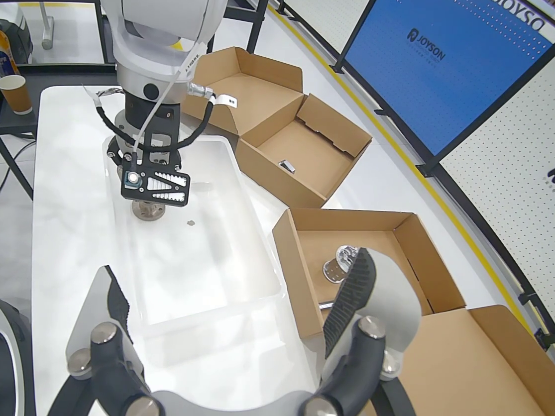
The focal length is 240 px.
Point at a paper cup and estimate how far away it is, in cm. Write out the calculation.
Position in the image: (12, 87)
Edge pixels: (9, 75), (19, 114)
Size in the image = sqrt((19 - 9)^2 + (114 - 75)^2) = 40 px
Actual size ≈ 11.6 cm
Distance = focal length * actual size / size in the image = 240 * 11.6 / 40 = 69.6 cm
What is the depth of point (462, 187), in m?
1.531
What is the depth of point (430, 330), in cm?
34.3
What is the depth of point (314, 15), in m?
1.881
